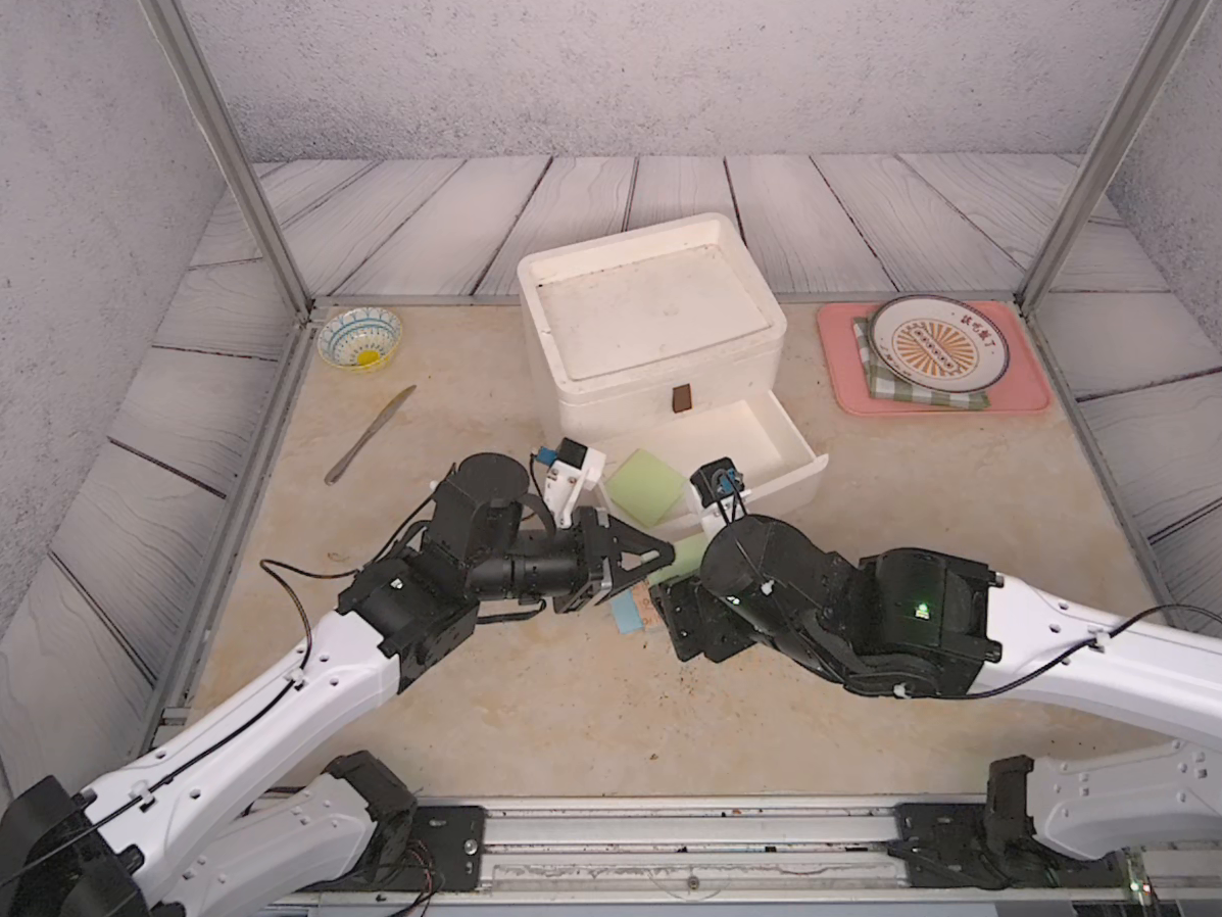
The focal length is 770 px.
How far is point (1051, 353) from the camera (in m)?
1.230
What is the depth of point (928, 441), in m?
1.062
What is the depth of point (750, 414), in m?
0.988
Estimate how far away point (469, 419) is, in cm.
109.1
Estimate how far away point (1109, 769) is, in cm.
58.0
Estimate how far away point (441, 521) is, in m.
0.578
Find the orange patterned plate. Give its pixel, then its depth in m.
(944, 343), 1.160 m
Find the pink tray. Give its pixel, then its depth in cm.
(1023, 387), 111.2 cm
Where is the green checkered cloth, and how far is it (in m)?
(882, 384), 1.104 m
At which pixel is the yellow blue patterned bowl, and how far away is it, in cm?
(357, 339), 117.0 cm
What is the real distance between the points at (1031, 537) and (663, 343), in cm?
54.1
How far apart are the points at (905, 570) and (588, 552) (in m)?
0.251
